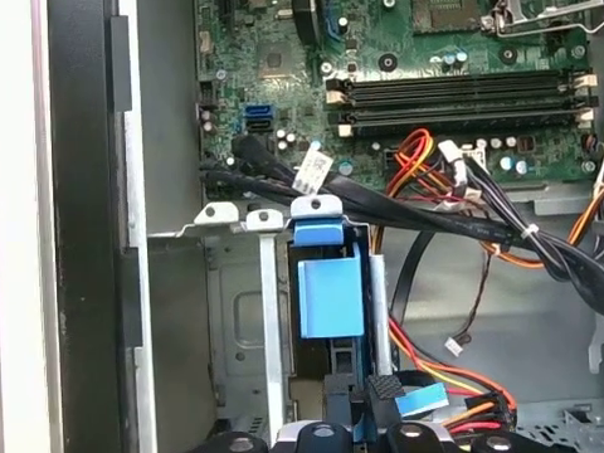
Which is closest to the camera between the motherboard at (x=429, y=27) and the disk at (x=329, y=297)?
The disk.
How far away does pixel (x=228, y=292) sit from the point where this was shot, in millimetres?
Approximately 330 millimetres.
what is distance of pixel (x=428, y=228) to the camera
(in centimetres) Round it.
Approximately 25 centimetres.
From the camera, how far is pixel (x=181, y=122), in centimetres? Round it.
Approximately 26 centimetres.
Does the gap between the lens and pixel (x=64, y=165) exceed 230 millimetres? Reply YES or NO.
NO.
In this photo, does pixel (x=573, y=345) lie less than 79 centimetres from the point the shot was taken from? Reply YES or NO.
YES.
